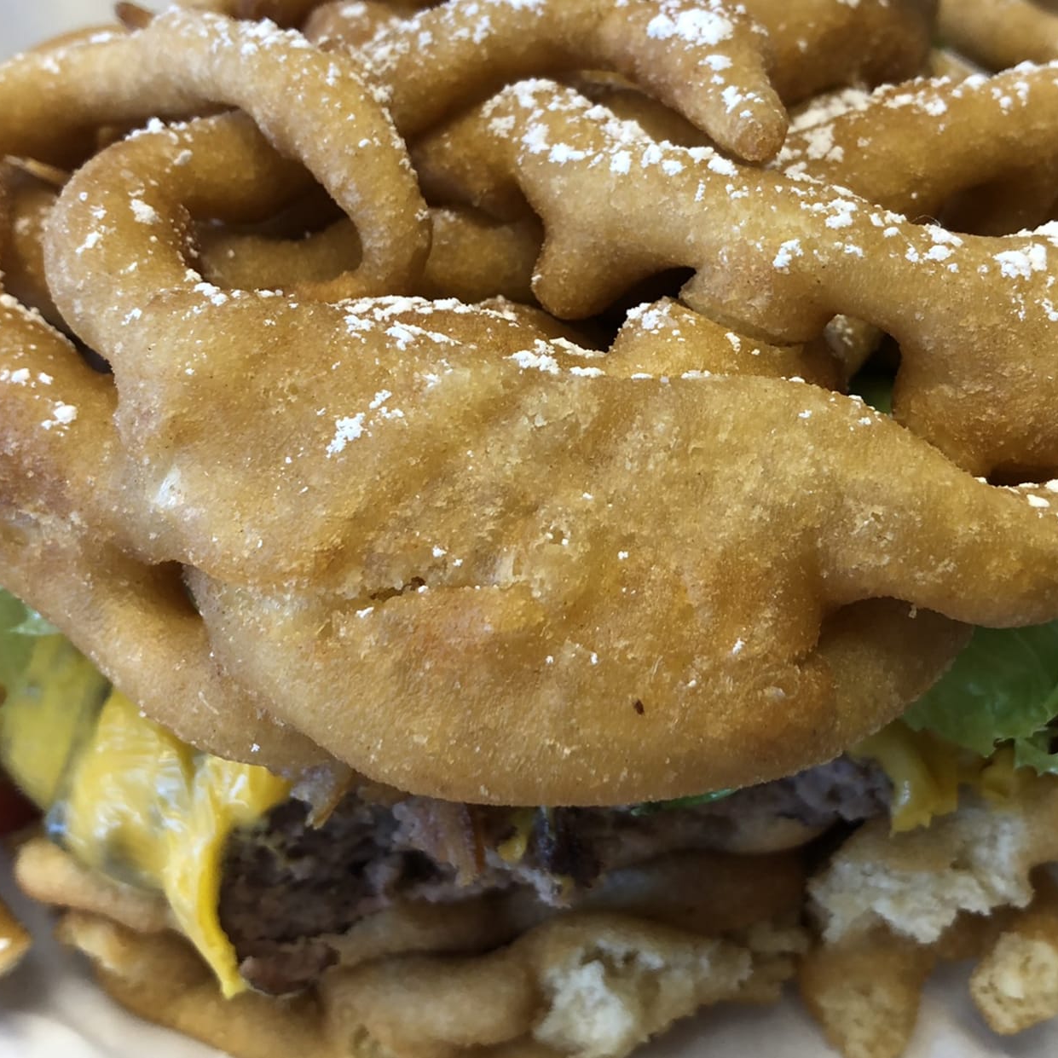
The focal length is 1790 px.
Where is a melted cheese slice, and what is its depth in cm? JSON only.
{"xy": [135, 799], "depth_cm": 16.5}
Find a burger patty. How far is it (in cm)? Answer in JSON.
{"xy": [484, 853], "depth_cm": 15.4}
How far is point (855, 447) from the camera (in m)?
0.124
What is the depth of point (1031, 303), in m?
0.130
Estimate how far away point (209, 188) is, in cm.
13.7
